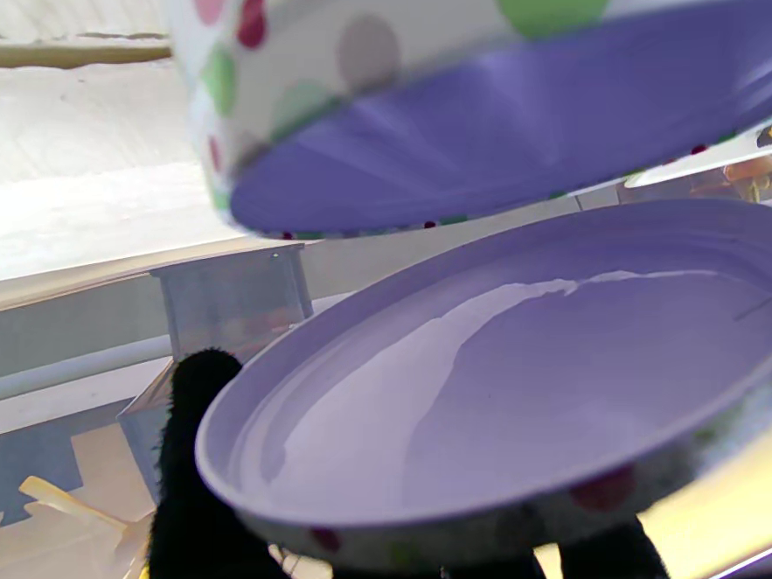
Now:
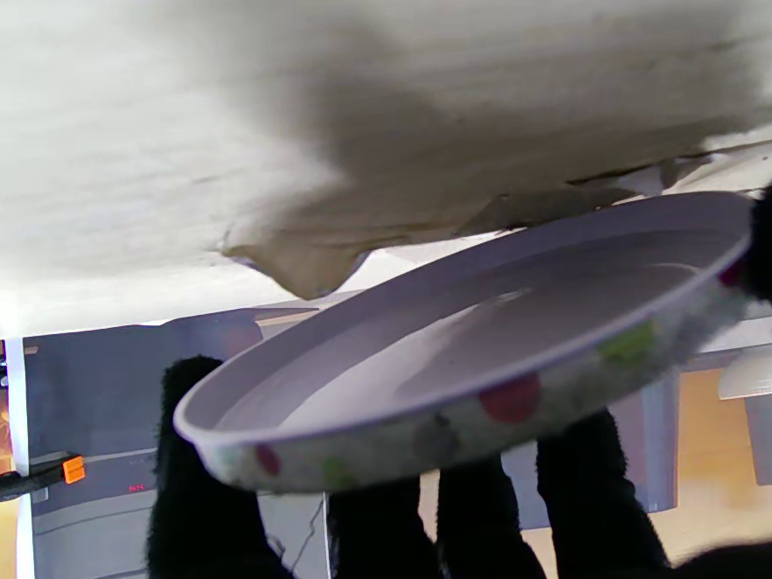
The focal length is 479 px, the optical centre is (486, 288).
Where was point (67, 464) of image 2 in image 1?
out of view
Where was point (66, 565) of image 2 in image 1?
out of view
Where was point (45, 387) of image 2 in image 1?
out of view
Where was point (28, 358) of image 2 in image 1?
out of view
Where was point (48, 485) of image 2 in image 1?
out of view
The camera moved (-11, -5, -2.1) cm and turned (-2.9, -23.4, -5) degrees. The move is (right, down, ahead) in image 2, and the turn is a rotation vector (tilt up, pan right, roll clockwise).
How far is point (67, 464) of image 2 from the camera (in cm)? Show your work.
In image 1: out of view, so can't triangulate
Depth: about 52.7 cm
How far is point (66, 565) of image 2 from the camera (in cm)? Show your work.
In image 1: out of view, so can't triangulate
Depth: about 53.0 cm
